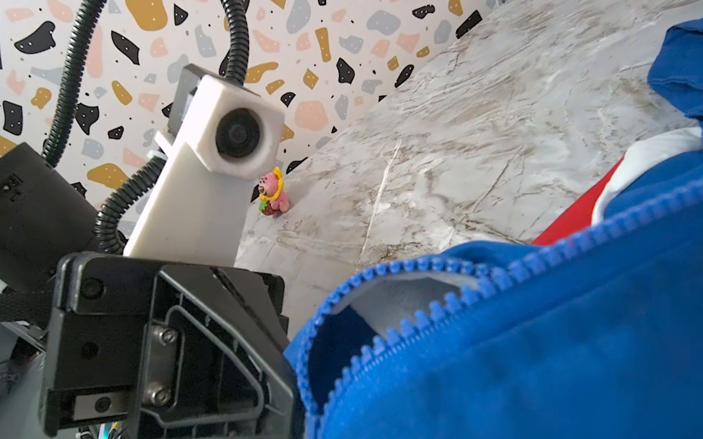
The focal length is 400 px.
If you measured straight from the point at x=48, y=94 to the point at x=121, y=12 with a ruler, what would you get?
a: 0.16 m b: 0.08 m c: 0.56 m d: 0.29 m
a: 0.16 m
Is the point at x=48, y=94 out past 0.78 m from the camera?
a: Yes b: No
b: No
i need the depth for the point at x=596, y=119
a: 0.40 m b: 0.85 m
a: 0.40 m
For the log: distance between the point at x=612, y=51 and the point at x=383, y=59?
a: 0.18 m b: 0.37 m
b: 0.37 m
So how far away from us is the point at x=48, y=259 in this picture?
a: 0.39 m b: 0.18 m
b: 0.18 m
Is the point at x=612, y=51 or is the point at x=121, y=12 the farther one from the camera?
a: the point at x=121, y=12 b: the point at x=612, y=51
a: the point at x=121, y=12
